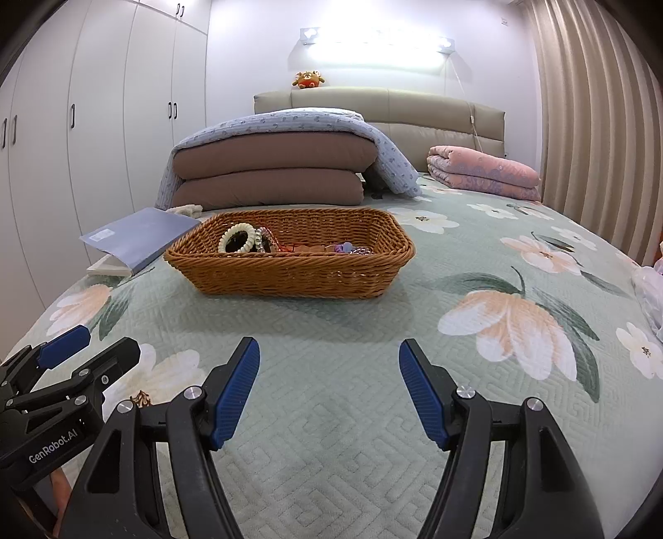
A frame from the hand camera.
The surface at 136,302 to the surface at 130,268, how far? (in cm) Number only.
11.1
From this vantage point, how far off is the surface at 136,302? (in cm) Number only.
27.7
how far away is the surface at 500,150 from the camera in this shot
(in cm) Number only.
145.9
Is the surface at 290,96 or is the surface at 130,268 the farther one from the camera?
surface at 290,96
Estimate depth: the surface at 342,466. (in cm) Number only.
12.5
Is the surface at 167,358 set back farther from the camera than the surface at 404,158? Reply YES or NO.
NO
What's the as-the-crow-flies distance from the surface at 500,150 to the surface at 404,158? (in cm) Number only.
145.7
